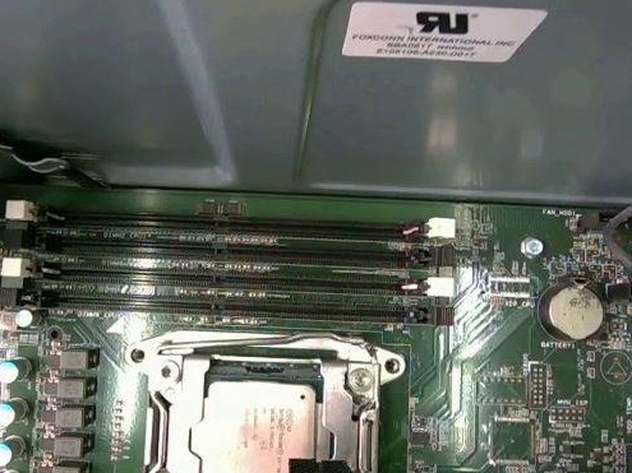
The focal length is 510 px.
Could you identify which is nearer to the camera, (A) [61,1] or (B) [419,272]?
(A) [61,1]

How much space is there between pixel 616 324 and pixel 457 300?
6.1 cm

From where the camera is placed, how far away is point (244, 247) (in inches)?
7.35

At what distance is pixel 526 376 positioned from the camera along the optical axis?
0.626ft

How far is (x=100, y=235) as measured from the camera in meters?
0.184

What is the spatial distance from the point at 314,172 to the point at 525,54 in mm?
88

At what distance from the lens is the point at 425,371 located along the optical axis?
188 millimetres

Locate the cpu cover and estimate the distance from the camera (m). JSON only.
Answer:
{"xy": [263, 366], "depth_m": 0.182}

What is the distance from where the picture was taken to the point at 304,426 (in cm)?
17.4

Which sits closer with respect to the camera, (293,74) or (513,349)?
(293,74)

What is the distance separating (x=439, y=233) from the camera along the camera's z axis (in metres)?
0.179

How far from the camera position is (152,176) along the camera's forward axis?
187 mm

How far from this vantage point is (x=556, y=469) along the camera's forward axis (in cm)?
18.7

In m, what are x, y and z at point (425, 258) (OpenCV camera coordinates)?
(0.039, 0.008, 0.183)

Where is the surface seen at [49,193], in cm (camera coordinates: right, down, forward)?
(-10.1, -1.7, 18.6)

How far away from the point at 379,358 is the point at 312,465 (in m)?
0.052

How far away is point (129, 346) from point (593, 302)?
0.561 feet

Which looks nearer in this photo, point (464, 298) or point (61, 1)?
point (61, 1)
